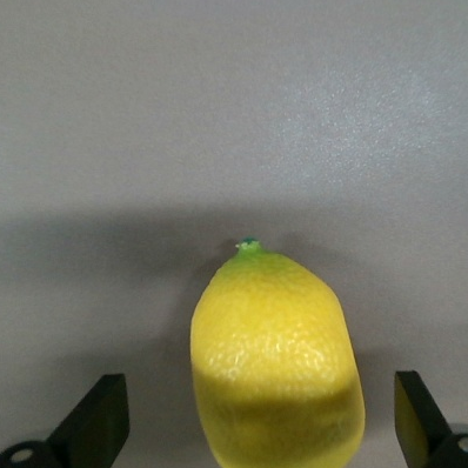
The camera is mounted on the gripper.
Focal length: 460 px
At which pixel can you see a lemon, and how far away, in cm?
(275,370), 13.6 cm

